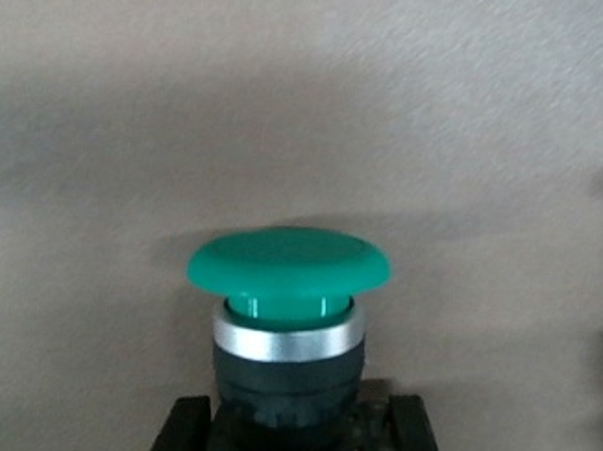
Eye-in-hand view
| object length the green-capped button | 36 millimetres |
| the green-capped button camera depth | 125 millimetres |
